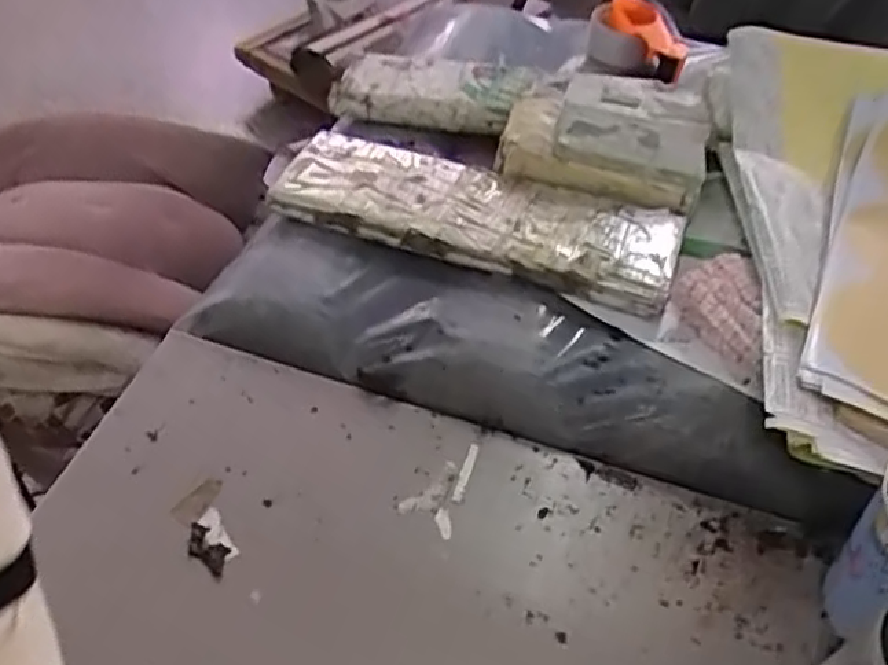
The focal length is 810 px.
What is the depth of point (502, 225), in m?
0.769
